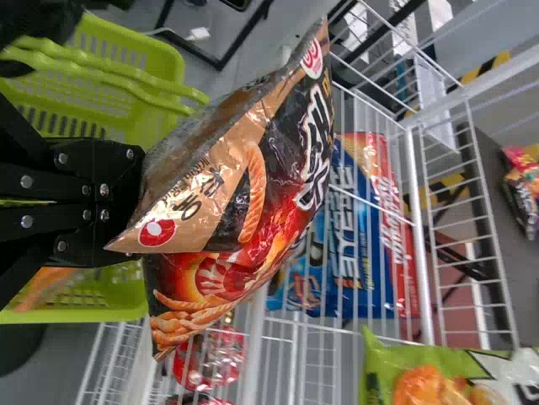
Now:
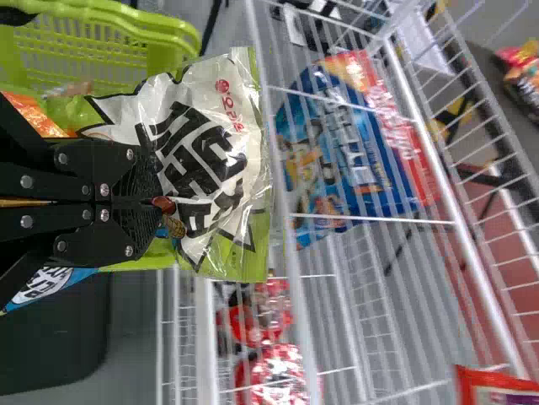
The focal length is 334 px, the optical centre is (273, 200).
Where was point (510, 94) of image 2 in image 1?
[506, 193]
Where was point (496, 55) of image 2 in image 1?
[502, 151]
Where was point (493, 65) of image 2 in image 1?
[497, 160]
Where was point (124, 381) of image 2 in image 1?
[46, 377]
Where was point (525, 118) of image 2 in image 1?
[513, 219]
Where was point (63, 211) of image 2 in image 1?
on the gripper
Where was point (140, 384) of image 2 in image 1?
[62, 384]
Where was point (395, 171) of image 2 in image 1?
[382, 272]
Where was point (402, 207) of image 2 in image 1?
[379, 312]
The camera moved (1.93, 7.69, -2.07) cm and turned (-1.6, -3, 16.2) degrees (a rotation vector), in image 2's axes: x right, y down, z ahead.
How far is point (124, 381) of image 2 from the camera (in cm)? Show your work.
Match in image 1: (46, 377)
Lens distortion: small
Without the rotation = (46, 377) rotated by (1.6, 3, -16.2) degrees = (128, 412)
Disparity in y = 412 - 381 = 31 px
Pixels from centre = 412 - 200 = 212 px
Depth = (focal length * move down - pixels from centre * move ahead) / disparity = (334 * 7.69 - 212 * (-2.07)) / 31 = (2568.46 - (-438.84)) / 31 = 3007.3 / 31 = 97.0 cm
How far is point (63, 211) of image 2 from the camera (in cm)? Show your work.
Match in image 1: it moves with the camera, so can't triangulate
Depth ≈ 10.9 cm
